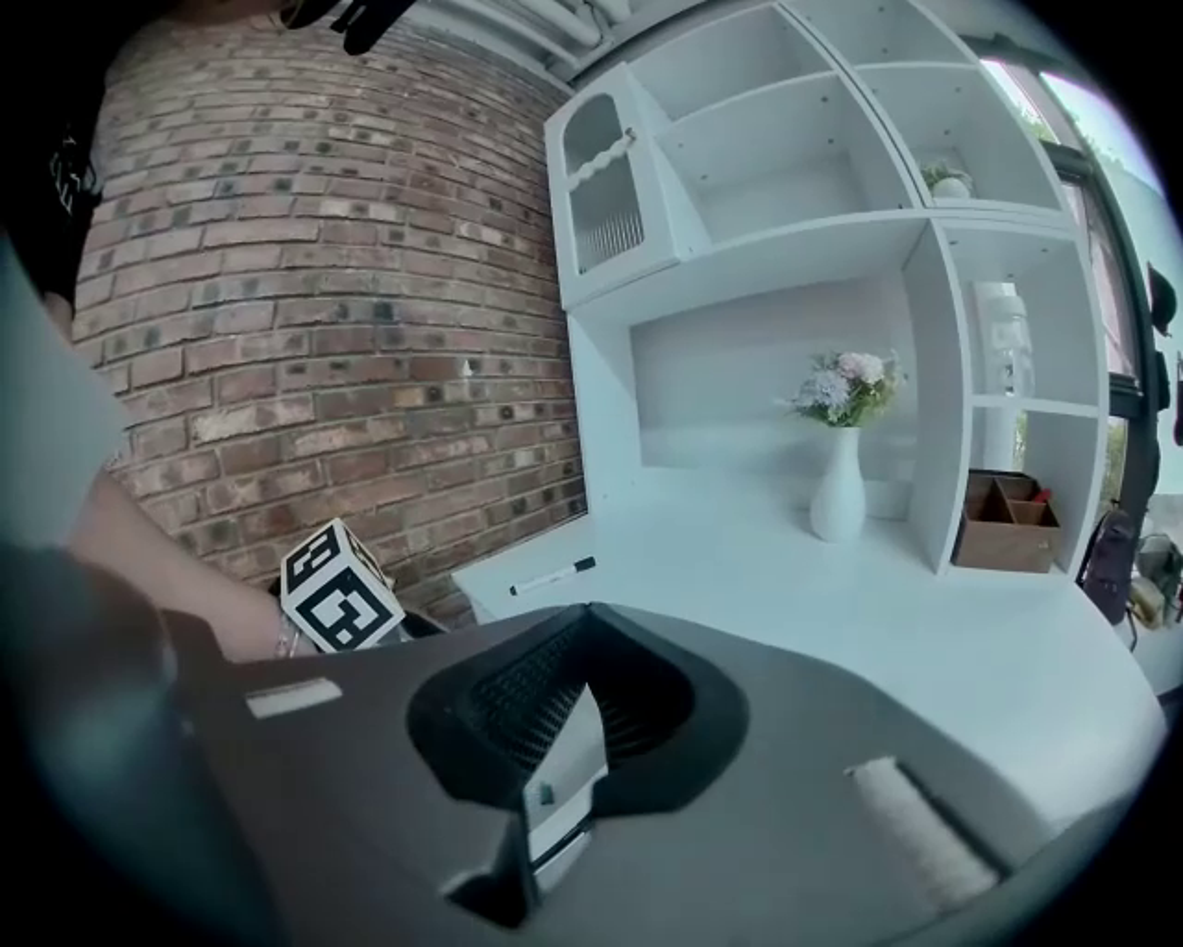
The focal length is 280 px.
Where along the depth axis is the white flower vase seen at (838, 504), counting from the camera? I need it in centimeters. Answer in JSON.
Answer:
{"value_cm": 37.9}
